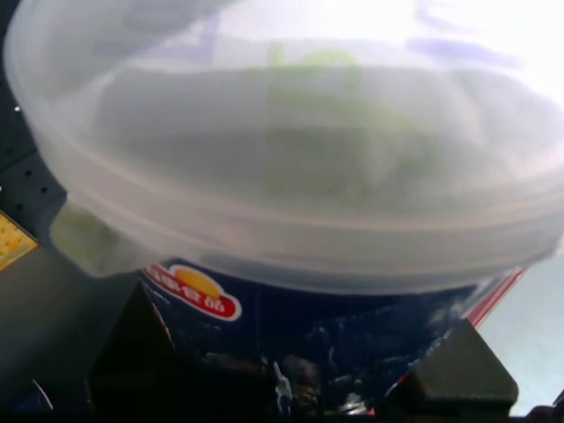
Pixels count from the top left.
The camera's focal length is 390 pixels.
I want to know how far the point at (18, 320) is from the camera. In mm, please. 262mm
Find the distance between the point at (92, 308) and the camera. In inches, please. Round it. 10in
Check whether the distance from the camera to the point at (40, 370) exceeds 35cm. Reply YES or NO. NO
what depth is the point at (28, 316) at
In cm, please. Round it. 26cm
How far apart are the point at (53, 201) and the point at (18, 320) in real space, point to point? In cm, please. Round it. 11cm
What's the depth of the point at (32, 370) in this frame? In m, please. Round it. 0.24m
